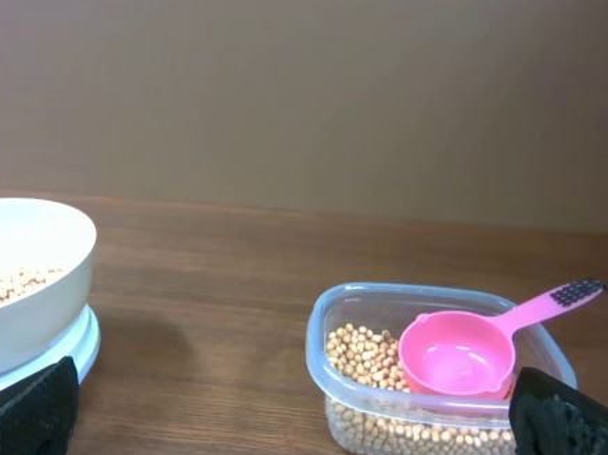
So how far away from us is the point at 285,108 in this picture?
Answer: 22.9 inches
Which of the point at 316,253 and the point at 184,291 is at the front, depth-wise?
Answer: the point at 184,291
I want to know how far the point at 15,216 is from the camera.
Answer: 14.4 inches
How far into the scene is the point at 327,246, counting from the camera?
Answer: 21.7 inches
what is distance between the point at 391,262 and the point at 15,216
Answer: 15.0 inches
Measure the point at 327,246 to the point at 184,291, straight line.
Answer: 7.3 inches
